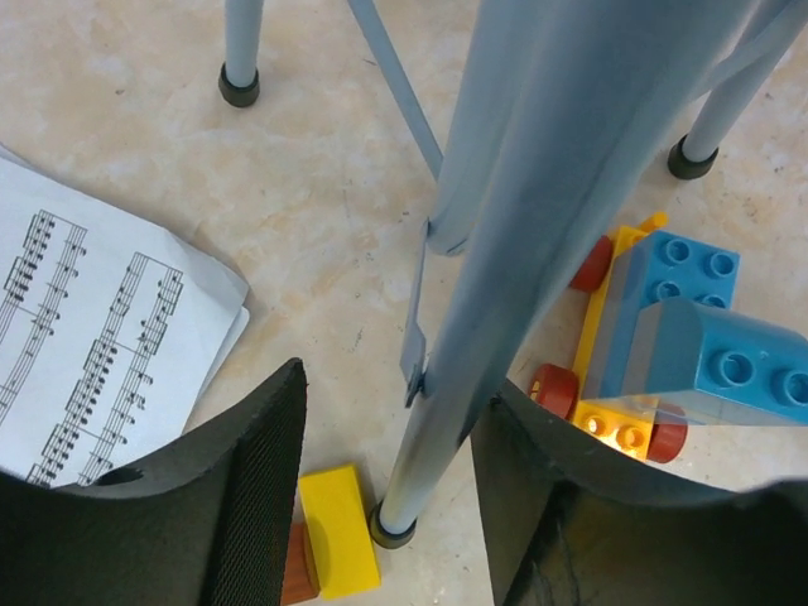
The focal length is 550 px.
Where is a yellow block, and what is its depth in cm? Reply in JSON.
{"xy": [344, 552], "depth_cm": 22.3}
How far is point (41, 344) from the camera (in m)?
0.249
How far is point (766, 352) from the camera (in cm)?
13.9
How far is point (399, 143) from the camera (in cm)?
27.4
